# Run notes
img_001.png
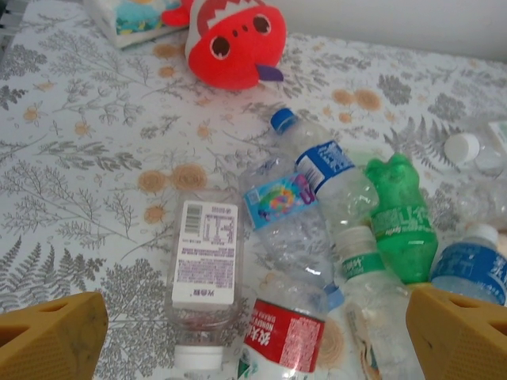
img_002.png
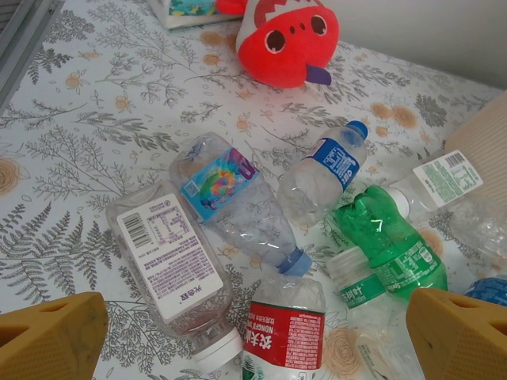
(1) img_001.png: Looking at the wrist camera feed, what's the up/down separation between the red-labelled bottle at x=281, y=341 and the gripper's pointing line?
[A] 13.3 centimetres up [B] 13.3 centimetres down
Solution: B
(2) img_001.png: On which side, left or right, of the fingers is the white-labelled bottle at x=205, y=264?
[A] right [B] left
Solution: B
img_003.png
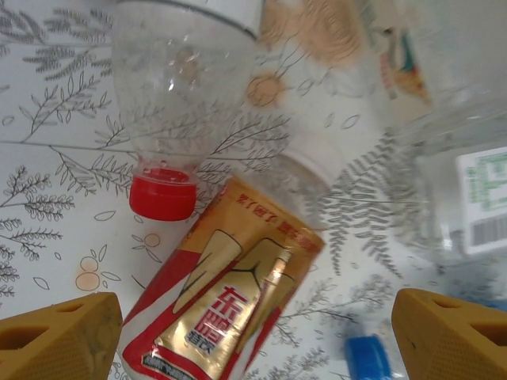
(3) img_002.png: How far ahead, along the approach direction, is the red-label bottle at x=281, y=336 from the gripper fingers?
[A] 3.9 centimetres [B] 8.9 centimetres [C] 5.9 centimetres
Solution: B
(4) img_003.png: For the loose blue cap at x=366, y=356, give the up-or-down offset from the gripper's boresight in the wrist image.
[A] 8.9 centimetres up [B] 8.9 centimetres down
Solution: B
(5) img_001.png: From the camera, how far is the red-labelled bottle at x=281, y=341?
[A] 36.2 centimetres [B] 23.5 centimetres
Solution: B
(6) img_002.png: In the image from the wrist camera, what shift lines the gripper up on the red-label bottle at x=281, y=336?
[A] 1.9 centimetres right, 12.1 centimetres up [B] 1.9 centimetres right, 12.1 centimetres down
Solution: B
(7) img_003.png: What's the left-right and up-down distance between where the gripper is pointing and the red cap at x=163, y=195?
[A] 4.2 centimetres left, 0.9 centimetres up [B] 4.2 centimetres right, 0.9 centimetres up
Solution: A
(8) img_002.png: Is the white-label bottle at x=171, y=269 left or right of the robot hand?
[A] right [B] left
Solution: B
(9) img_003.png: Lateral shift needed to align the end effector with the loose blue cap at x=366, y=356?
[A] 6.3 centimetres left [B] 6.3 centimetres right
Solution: B
